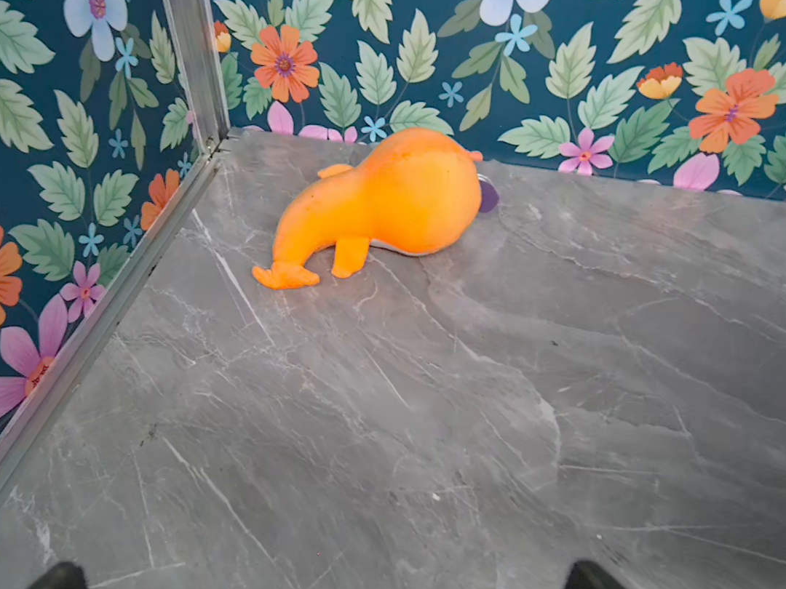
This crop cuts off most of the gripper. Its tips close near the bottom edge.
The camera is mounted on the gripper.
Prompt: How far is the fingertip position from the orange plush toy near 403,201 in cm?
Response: Approx. 37.1 centimeters

